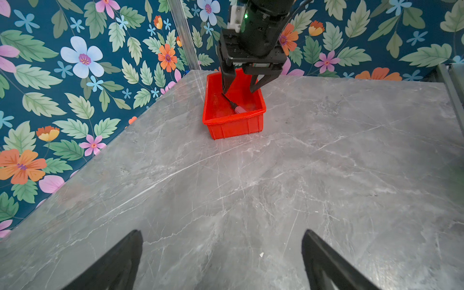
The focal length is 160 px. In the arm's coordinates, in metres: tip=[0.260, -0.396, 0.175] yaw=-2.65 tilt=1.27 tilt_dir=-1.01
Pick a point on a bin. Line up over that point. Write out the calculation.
Bin: at (235, 127)
Going straight down, the gripper lands at: (254, 281)
Error right in the picture ≈ -0.008 m
Error up in the picture ≈ 0.242 m
Picture right, in the arm's axes = (cos(yaw), sin(yaw)) = (cos(-2.65), sin(-2.65)) = (-0.882, -0.472)
Picture up, in the arm's axes = (-sin(yaw), cos(yaw)) = (0.472, -0.882)
Move = error right · picture right + error up · picture up = -0.008 · (-0.882, -0.472) + 0.242 · (0.472, -0.882) = (0.121, -0.210) m
Target = tip + move = (0.260, -0.396) + (0.121, -0.210) = (0.381, -0.606) m
Distance to move = √(0.121² + (-0.210)²) = 0.242 m
Lined up already (within 0.02 m)? 0.242 ≥ 0.02, so no
